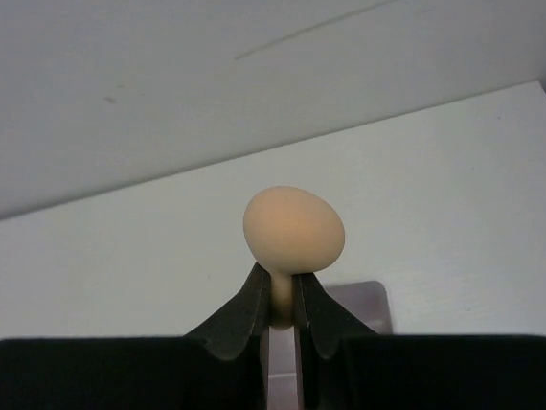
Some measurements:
Query: what depth is the spot at pixel (272, 173) at
Use inches. No need to be exact.
Result: 17
Query: camera to the beige egg-shaped sponge at (292, 229) longer than camera to the spot at pixel (63, 78)?
Result: No.
Query: Estimate how far from the lens the spot at pixel (306, 80) is. Use inches. No need to be exact.
Result: 15
Query: What's the camera depth reading for the spot at pixel (277, 2) in inches? No need to be exact.
Result: 12
Query: Give the depth of the spot at pixel (527, 96) relative to the camera. Use inches. No need to be exact.
Result: 15
Query: Depth to the spot at pixel (120, 125), please. Use inches. No need to be exact.
Result: 16
Query: The spot at pixel (527, 96) to the beige egg-shaped sponge at (292, 229), how far in inches? No need to be exact.
Result: 15
Query: What depth does the camera see the spot at pixel (480, 129) at in inches? No need to be exact.
Result: 15
